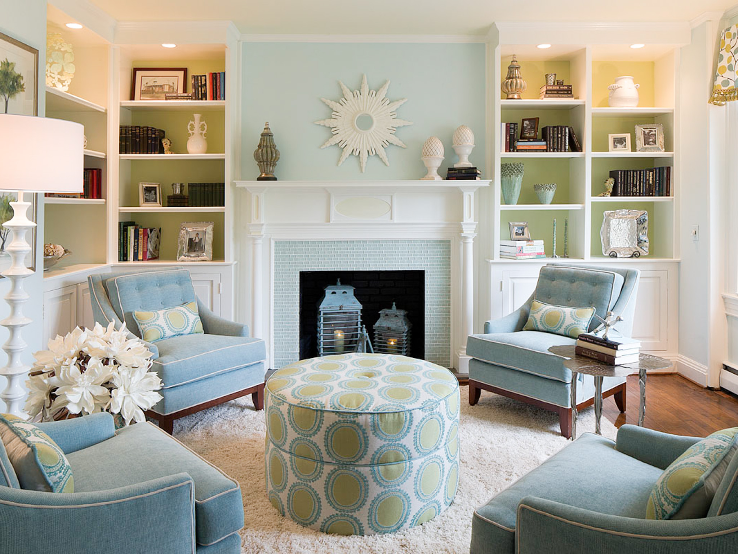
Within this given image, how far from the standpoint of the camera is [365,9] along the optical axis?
3895 mm

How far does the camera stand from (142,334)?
10.9ft

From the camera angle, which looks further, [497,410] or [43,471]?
[497,410]

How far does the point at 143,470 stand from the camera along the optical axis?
170 centimetres

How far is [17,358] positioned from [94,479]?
95 centimetres

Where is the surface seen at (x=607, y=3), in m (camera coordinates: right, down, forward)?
(1.58, -1.82, 3.85)

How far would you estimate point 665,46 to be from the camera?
4316mm

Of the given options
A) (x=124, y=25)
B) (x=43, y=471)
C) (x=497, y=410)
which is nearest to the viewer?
(x=43, y=471)

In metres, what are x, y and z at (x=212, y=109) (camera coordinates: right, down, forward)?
(-1.24, -1.32, 4.59)

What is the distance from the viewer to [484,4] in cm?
384

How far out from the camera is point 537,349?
3258mm

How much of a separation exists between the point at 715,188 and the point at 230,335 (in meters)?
3.41

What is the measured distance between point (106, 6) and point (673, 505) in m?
4.23

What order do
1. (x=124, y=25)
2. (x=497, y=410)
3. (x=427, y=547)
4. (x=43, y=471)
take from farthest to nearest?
(x=124, y=25), (x=497, y=410), (x=427, y=547), (x=43, y=471)

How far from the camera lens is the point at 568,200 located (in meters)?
4.75

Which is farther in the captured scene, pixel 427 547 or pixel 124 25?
pixel 124 25

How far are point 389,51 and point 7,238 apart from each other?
9.79 ft

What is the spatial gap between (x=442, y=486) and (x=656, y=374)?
289 centimetres

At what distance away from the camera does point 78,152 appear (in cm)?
226

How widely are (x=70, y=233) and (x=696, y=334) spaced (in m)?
4.66

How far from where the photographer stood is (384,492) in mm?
2158

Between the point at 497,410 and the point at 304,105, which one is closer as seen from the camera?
the point at 497,410

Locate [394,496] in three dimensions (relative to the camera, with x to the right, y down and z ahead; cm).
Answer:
(10, 82, 217)
